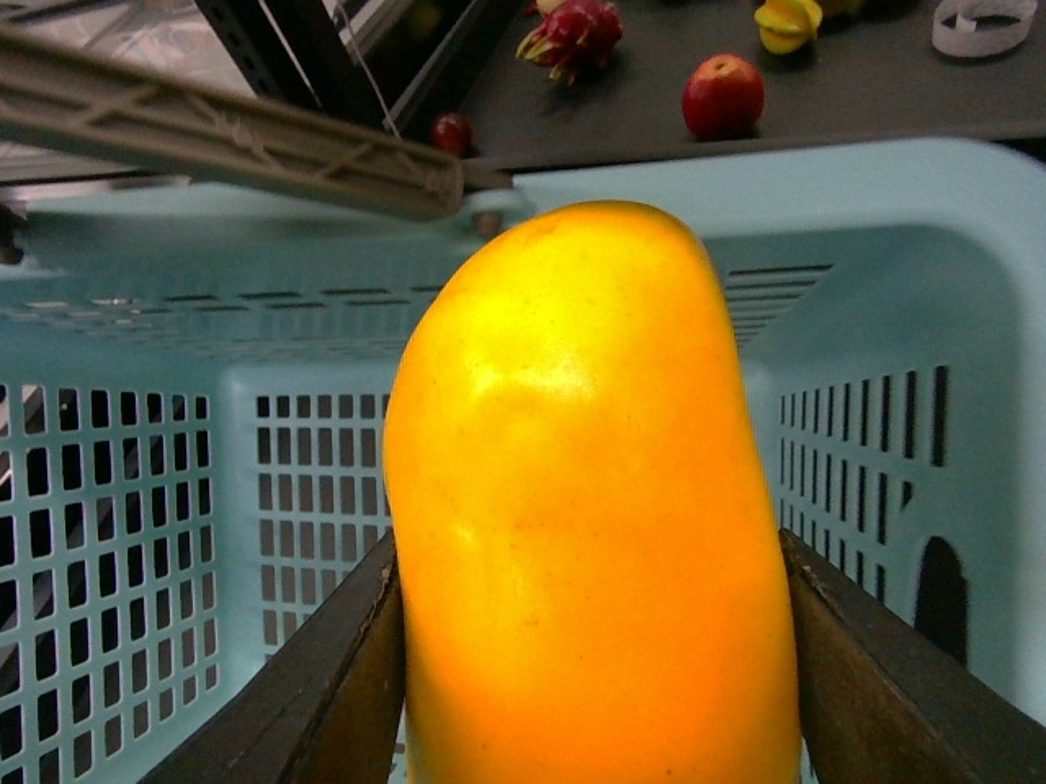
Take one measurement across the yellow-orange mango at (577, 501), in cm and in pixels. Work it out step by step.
Actual size ≈ 4.9 cm
Opposite edges: (390, 517), (767, 486)
Size in the image = √((767 - 390)² + (517 - 486)²) = 378 px
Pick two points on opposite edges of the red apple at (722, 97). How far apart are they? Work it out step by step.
Actual size ≈ 9.0 cm
Opposite edges: (682, 97), (764, 97)
Size in the image = 764 - 682 = 82 px
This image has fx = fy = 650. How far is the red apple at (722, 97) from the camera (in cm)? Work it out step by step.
Distance = focal length · actual size / size in the image = 650 · 9.0 / 82 = 71.3 cm
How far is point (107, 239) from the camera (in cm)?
17.6
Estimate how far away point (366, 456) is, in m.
0.38
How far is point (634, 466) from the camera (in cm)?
7.4
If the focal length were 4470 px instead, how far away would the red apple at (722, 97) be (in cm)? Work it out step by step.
Distance = focal length · actual size / size in the image = 4470 · 9.0 / 82 = 490.6 cm
